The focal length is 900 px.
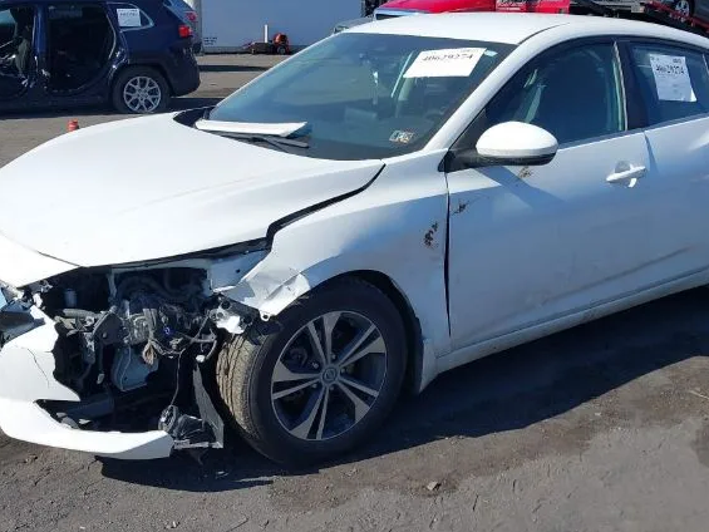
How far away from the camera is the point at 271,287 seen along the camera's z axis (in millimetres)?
3293

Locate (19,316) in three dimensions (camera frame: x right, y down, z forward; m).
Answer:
(-1.24, 0.19, 3.36)

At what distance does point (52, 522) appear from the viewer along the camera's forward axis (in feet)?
10.7

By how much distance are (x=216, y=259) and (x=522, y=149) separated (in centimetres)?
134

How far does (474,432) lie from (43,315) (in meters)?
1.87

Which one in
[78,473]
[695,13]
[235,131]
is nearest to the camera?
[78,473]

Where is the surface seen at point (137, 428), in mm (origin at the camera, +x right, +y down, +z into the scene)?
(-881, 659, 3670)

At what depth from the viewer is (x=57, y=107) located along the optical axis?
12.3 meters

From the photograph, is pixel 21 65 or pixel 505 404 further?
pixel 21 65

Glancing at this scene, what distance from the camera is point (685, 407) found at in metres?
4.22

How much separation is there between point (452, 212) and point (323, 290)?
0.68m

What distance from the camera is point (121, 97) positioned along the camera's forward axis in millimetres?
12368

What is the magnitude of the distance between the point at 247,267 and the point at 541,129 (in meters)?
1.43

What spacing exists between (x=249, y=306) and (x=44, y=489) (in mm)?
1082

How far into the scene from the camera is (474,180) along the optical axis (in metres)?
3.83

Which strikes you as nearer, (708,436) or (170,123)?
(708,436)

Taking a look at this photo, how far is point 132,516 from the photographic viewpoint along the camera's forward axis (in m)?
3.30

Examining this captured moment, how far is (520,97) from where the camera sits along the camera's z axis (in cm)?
409

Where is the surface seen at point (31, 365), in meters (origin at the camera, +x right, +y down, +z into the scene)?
(-1.16, 0.36, 3.24)

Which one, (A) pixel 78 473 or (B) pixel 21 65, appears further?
(B) pixel 21 65

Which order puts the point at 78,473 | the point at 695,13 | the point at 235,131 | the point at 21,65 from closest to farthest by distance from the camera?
the point at 78,473 → the point at 235,131 → the point at 21,65 → the point at 695,13

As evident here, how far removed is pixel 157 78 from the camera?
1263 centimetres

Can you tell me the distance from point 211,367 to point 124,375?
33cm
